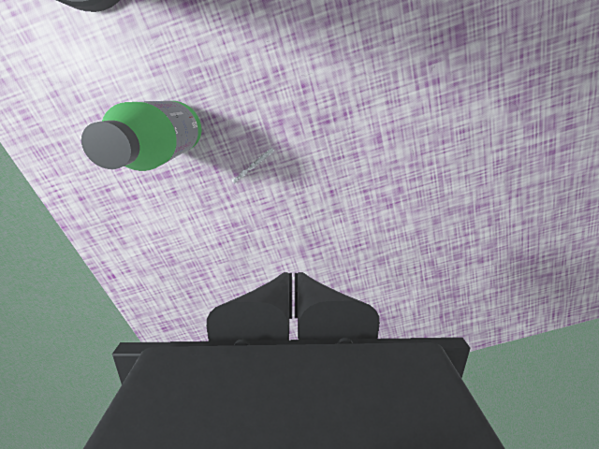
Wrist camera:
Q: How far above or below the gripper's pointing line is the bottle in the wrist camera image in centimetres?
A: 6 centimeters up
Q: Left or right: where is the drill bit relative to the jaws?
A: left
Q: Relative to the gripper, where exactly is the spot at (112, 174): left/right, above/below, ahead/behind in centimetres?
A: 20 centimeters to the left, then 1 centimeter up, then 21 centimeters forward
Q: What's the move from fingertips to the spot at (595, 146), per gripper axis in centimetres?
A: 36 centimeters to the right, then 4 centimeters up, then 22 centimeters forward
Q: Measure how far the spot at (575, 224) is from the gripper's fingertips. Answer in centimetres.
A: ~44 centimeters
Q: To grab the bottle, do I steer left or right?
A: left
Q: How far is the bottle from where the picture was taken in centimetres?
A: ~21 centimeters
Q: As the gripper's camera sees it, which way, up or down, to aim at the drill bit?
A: up
